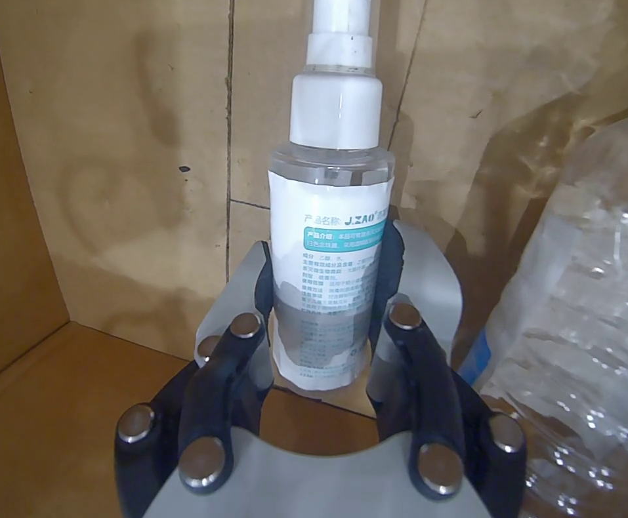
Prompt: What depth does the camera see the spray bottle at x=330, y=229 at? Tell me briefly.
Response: Roughly 97 mm from the viewpoint.

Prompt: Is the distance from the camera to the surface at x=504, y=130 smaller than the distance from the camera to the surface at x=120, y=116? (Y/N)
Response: Y.

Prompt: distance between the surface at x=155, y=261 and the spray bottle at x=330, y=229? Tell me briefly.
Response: Around 109 mm.

